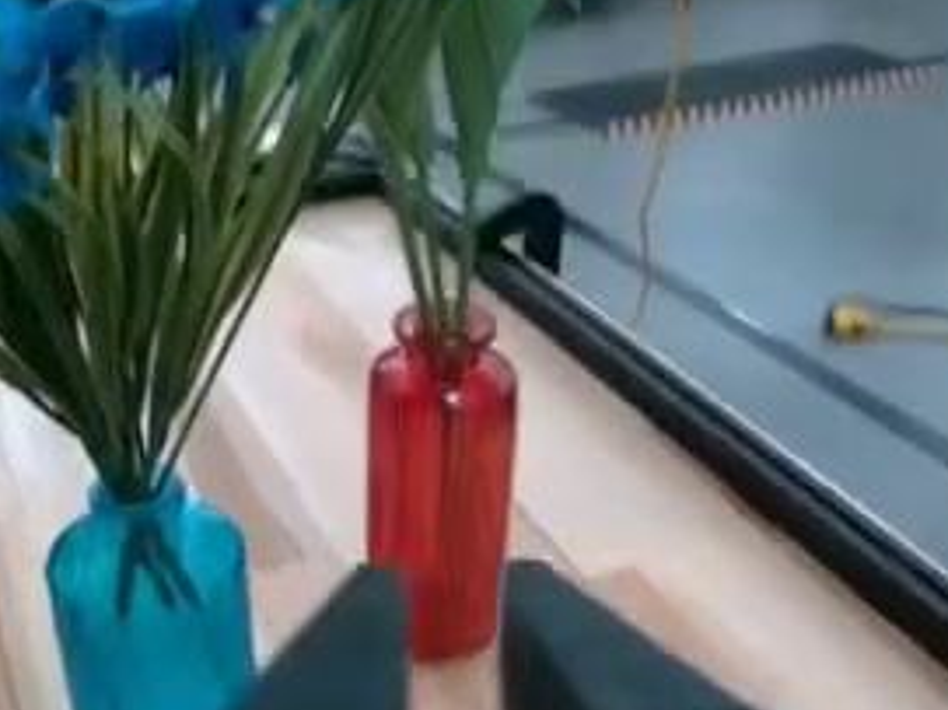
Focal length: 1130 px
Question: Please check if the red vase at (442, 382)'s width goes beyond 9 centimeters. (yes/no)
Answer: no

Question: Please give distance of the blue vase at (145, 561) from the red vase at (442, 382).
Answer: The blue vase at (145, 561) and the red vase at (442, 382) sit about 12 centimeters from each other.

Question: the depth at the red vase at (442, 382)?
Answer: The distance between the lens and the red vase at (442, 382) is 38 centimeters.

